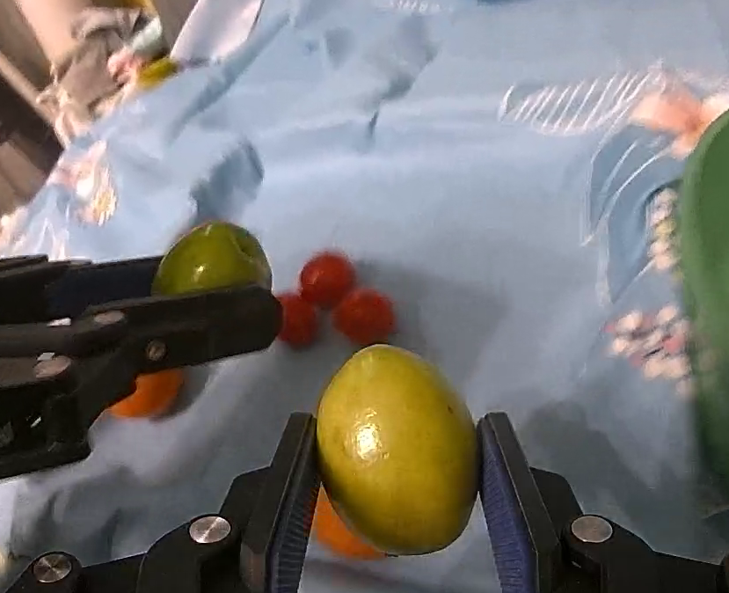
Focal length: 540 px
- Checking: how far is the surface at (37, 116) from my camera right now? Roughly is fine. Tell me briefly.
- About 121 cm from the camera.
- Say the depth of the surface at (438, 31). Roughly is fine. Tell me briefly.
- 46 cm or so.
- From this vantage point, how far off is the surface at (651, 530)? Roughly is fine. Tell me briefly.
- 13 cm or so.
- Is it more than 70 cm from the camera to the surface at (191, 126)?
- no
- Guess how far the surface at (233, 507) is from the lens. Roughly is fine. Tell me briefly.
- I'd estimate 9 cm.
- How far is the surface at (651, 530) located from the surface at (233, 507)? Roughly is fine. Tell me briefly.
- Close to 11 cm.
